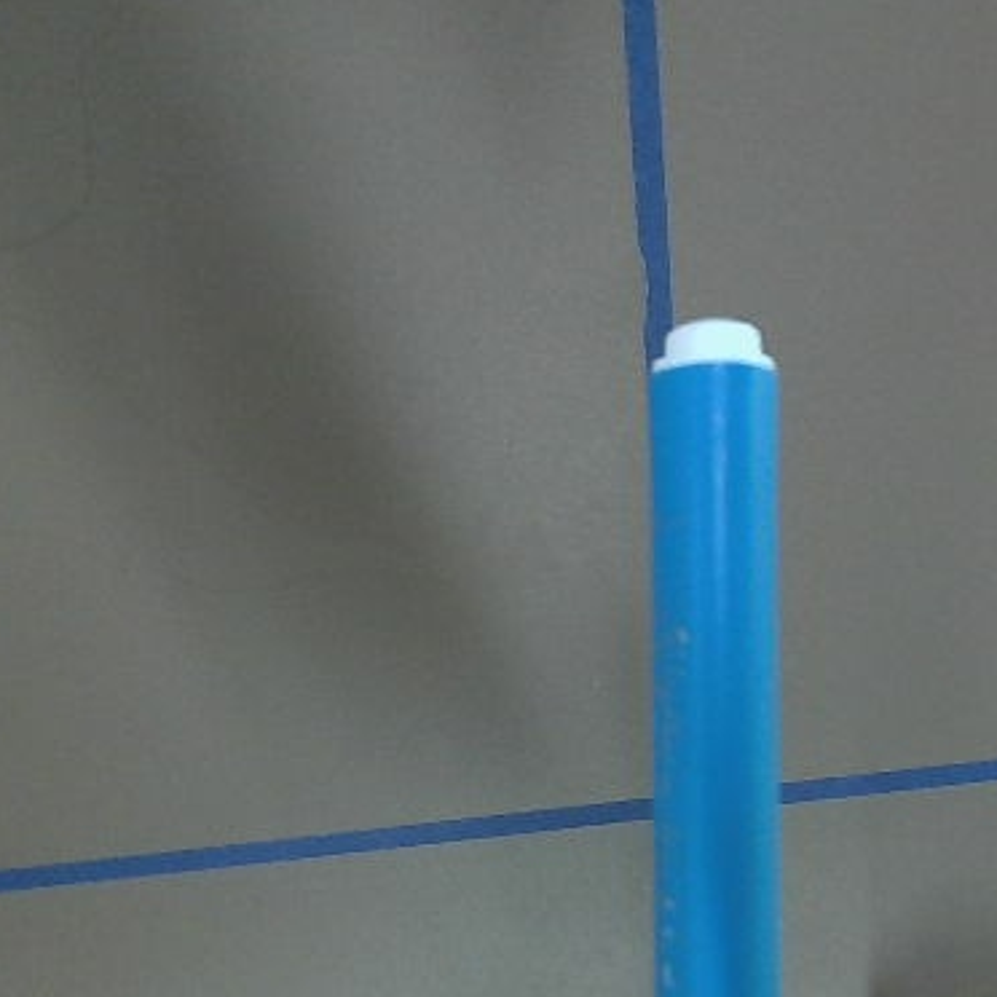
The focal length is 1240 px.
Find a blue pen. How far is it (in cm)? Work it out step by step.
Location: (714, 379)
Edges: (658, 765), (778, 764)
Size in the image = sqrt((778 - 658)**2 + (765 - 764)**2) = 120 px
True size ~ 1.4 cm
Distance from the camera = focal length * true size / size in the image = 1240 * 1.4 / 120 = 14.5 cm
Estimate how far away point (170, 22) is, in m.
0.362
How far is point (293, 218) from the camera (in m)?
0.386
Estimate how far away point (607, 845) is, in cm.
47.2
